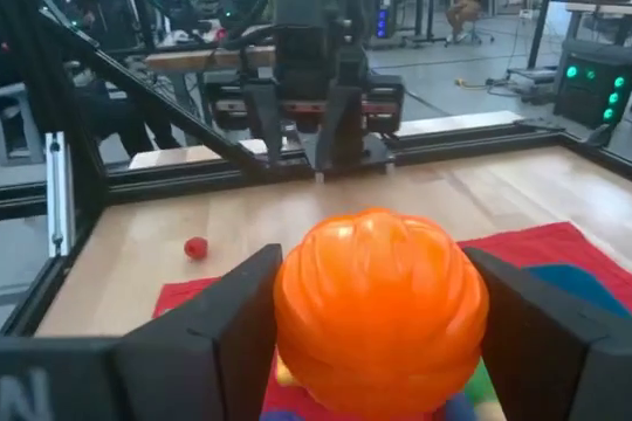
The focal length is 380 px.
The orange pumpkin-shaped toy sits 31 millimeters from the gripper's fingertips.
